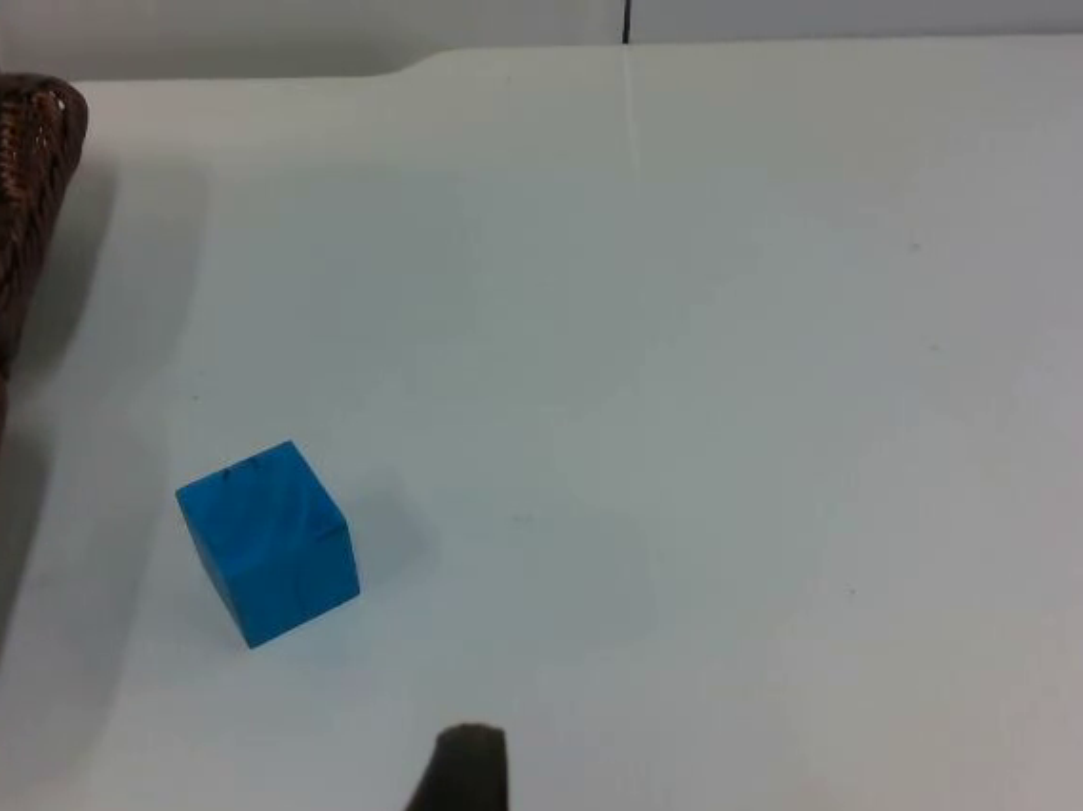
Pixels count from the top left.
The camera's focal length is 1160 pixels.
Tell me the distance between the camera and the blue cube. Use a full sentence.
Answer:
The blue cube has a depth from the camera of 42.6 cm.
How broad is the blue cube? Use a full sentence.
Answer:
A grasp on the blue cube requires a jaw opening of about 5.2 cm.
